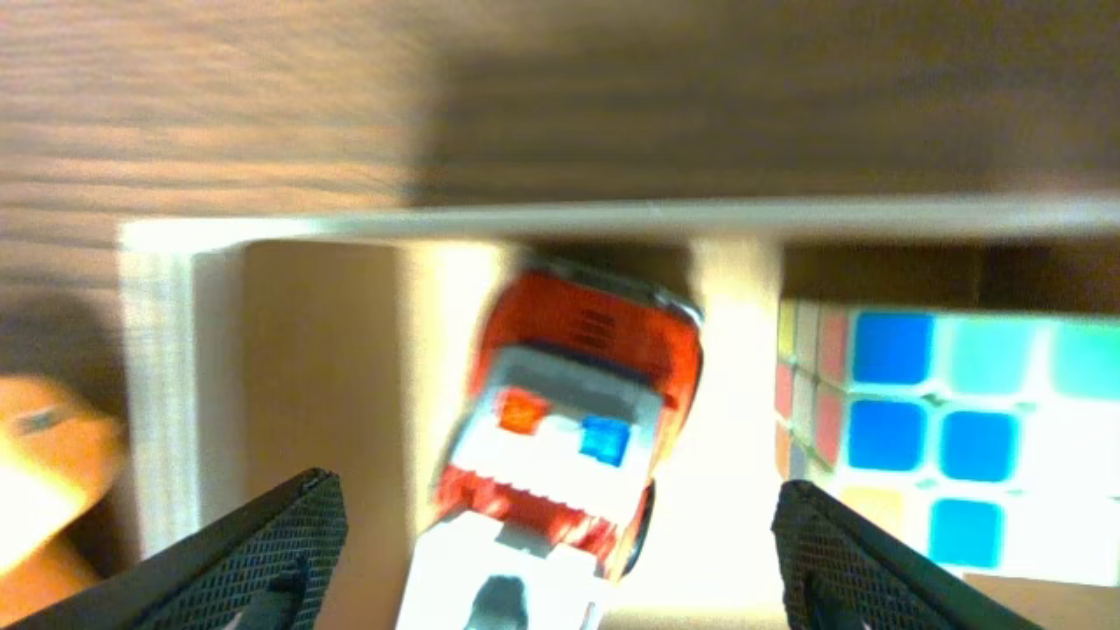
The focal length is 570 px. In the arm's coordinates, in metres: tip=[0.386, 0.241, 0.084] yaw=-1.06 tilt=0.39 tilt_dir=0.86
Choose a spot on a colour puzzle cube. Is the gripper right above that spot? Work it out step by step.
Colour puzzle cube: at (951, 408)
Spot straight below the gripper: (571, 470)
Gap right in the image ≈ 0.079 m
Gap up in the image ≈ 0.013 m
Image right, in the arm's axes = (cos(yaw), sin(yaw)) = (cos(-1.06), sin(-1.06)) = (0.489, -0.872)
Image up, in the arm's axes = (-sin(yaw), cos(yaw)) = (0.872, 0.489)
Move = gap right × image right + gap up × image up = 0.079 × (0.489, -0.872) + 0.013 × (0.872, 0.489) = (0.050, -0.063) m
New position = tip + move = (0.386, 0.241) + (0.050, -0.063) = (0.436, 0.178) m
Length of the move = √(0.050² + (-0.063)²) = 0.080 m
Lined up (within 0.02 m)? 0.080 ≥ 0.02, so no
